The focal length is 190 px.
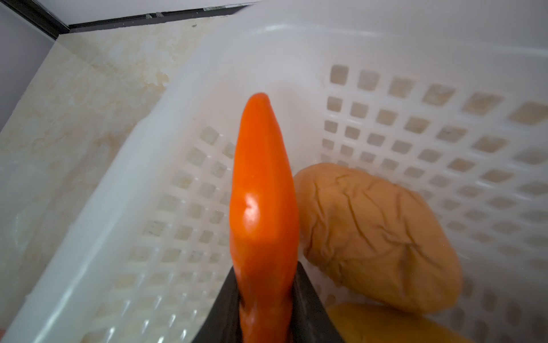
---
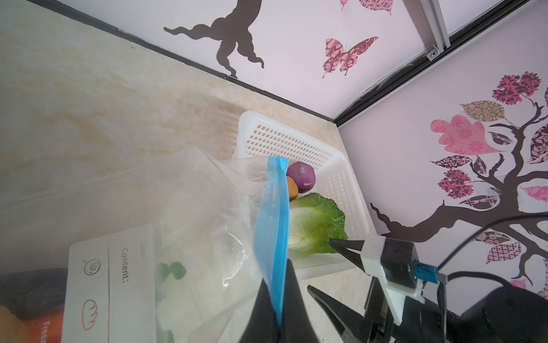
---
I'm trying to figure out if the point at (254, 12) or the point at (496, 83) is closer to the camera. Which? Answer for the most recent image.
The point at (254, 12) is closer.
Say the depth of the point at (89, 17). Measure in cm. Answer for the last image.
34.4 cm or so.
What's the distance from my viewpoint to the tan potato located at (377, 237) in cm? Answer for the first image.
Maybe 7.7 cm.
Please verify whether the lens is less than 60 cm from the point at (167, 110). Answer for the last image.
yes
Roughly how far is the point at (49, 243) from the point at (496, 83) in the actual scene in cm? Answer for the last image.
The distance is about 100.7 cm.
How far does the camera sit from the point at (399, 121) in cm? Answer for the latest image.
The camera is 73.7 cm from the point at (399, 121).
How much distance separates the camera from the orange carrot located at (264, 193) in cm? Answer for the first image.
About 6.4 cm from the camera.
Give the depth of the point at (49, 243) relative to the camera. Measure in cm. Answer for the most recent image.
20.9 cm.
